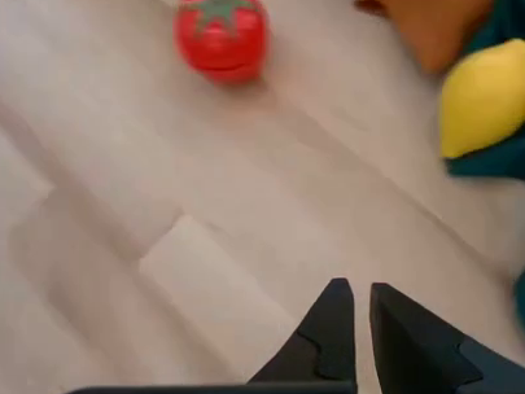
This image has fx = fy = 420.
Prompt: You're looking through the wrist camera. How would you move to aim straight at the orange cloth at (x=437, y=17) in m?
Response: right: 0.057 m / up: 0.083 m

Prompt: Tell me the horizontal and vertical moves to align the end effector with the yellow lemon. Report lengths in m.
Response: right: 0.073 m / up: 0.046 m

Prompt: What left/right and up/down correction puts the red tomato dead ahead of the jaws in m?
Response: left: 0.061 m / up: 0.076 m

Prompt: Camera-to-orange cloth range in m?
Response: 0.231 m

